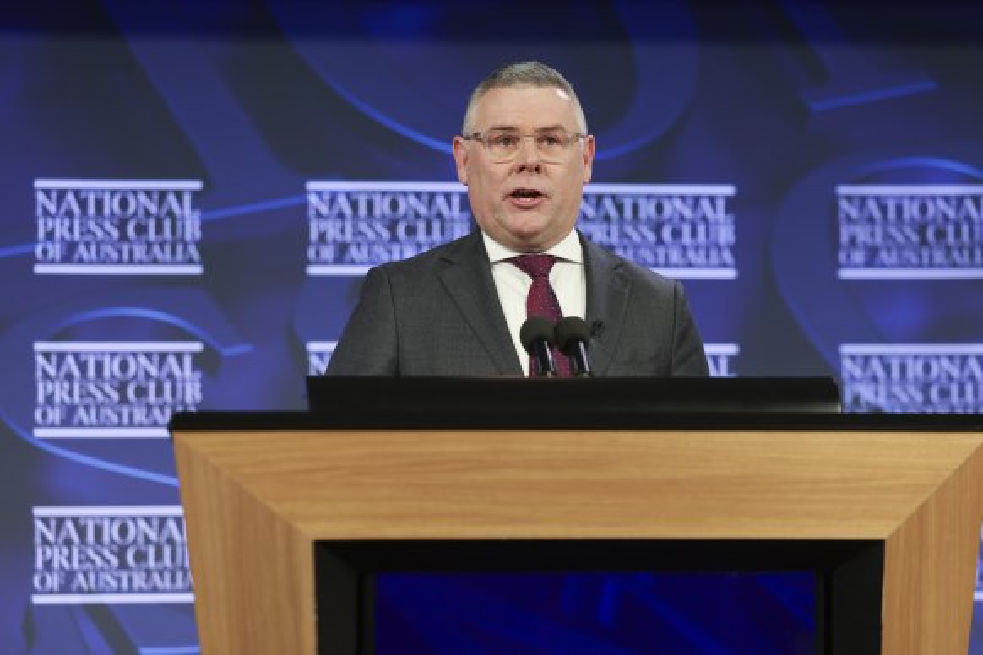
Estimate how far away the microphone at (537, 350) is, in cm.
600.2
